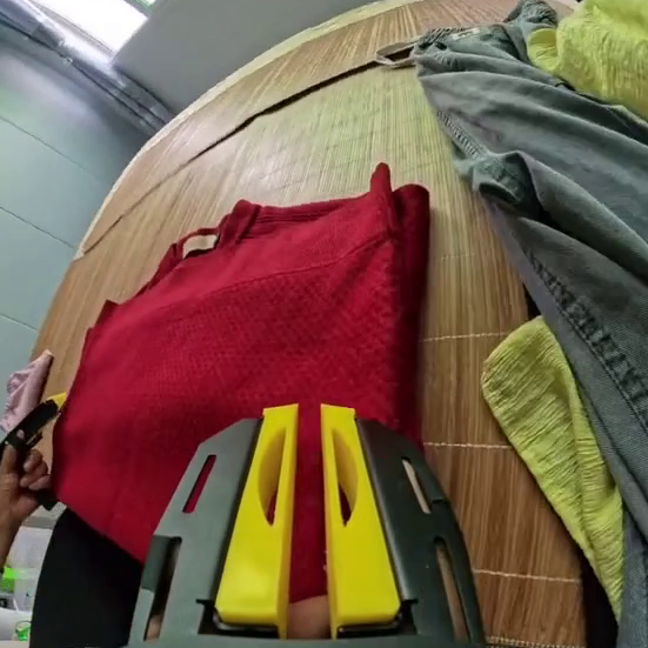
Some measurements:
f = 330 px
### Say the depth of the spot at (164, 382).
approx. 29.4cm

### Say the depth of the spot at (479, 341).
approx. 20.5cm

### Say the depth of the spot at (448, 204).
approx. 28.3cm

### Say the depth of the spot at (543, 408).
approx. 15.8cm

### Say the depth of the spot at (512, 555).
approx. 12.7cm

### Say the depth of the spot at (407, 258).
approx. 24.2cm

